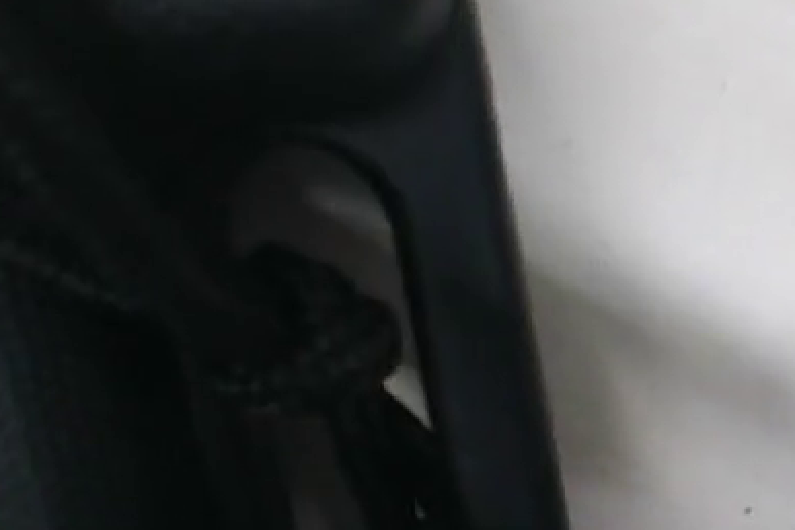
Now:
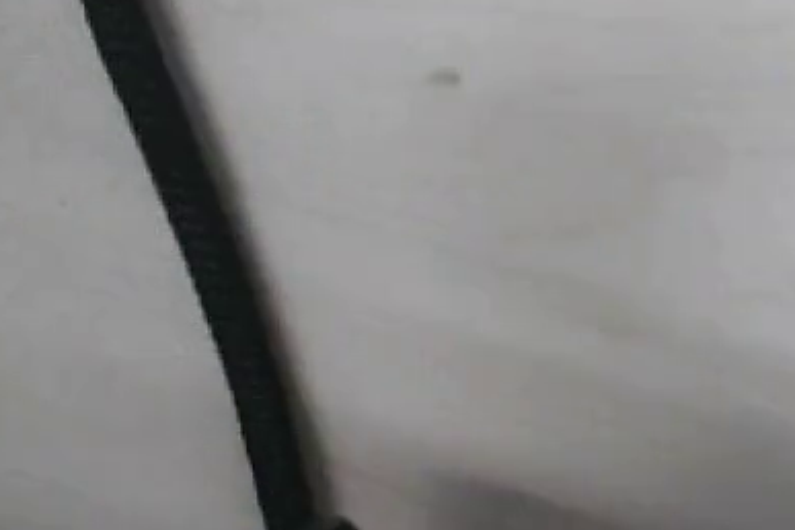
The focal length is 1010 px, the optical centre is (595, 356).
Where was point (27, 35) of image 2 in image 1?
out of view
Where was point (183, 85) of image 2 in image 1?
out of view
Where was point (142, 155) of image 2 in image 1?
out of view
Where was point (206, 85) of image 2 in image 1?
out of view
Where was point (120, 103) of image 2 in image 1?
out of view
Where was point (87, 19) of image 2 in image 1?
out of view
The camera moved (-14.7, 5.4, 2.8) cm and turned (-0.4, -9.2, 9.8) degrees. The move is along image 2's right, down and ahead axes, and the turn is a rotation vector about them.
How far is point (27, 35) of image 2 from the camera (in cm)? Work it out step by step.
Same point in image 1: out of view, so can't triangulate
Depth by eye ≈ 13.8 cm
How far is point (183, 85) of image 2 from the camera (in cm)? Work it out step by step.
Same point in image 1: out of view, so can't triangulate
Depth by eye ≈ 13.8 cm
